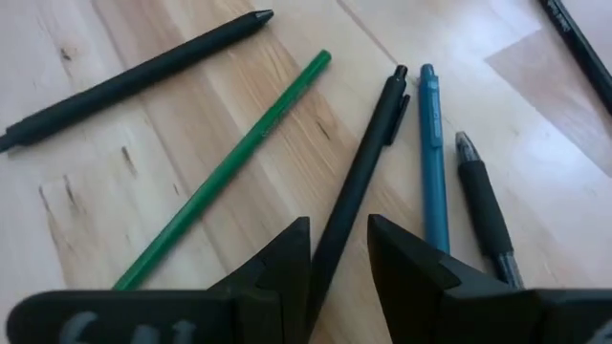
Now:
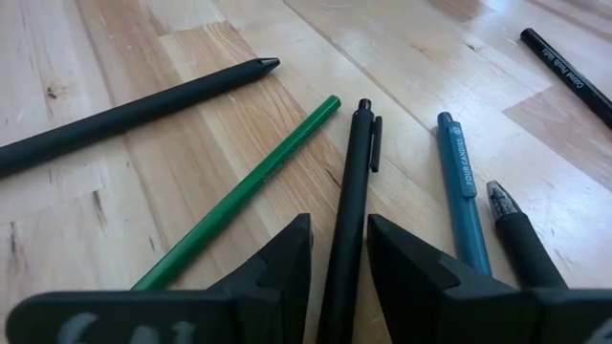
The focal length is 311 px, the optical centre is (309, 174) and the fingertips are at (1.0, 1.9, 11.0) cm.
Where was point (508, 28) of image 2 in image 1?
out of view
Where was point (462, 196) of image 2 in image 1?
[431, 146]
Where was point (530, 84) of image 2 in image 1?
[518, 27]
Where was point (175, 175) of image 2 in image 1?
[188, 131]
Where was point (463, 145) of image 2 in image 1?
[437, 100]
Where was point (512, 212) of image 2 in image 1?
[472, 160]
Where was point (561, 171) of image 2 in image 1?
[528, 120]
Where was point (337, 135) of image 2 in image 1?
[327, 88]
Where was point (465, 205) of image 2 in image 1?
[432, 155]
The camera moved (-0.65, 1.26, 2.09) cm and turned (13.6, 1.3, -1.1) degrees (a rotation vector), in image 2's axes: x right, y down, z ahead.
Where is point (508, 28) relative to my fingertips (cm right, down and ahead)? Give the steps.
Same point in image 1: out of view, so can't triangulate
Estimated depth ~ 20.3 cm
Right of the camera ~ 13.2 cm
Down from the camera ~ -9.7 cm
From the fingertips = (right, down, depth) - fingertips = (13.2, -9.7, 20.3) - (1.0, 1.9, 11.0) = (12.2, -11.6, 9.3) cm
Between the fingers? no
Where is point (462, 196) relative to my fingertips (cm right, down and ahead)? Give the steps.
Same point in image 1: (431, 146)
Lens distortion: small
With the camera's turn undone = (431, 146) rotated by (-13.6, -1.3, 1.1) degrees = (424, 222)
Disparity in x = 424 - 462 = -38 px
Pixels from centre = 424 - 309 = 115 px
Depth = (focal length * move right - pixels from centre * move ahead) / disparity = (311 * (-0.65) - 115 * 2.09) / (-38) = (-202.15 - 240.35) / (-38) = -442.5 / (-38) = 11.6 cm
Right of the camera = (x - centre x) * depth / focal length = (462 - 309) * 11.6 / 311 = 5.7 cm
Down from the camera = (y - centre y) * depth / focal length = (196 - 174) * 11.6 / 311 = 0.8 cm
From the fingertips = (right, down, depth) - fingertips = (5.7, 0.8, 11.6) - (1.0, 1.9, 11.0) = (4.7, -1.1, 0.6) cm
Between the fingers? maybe
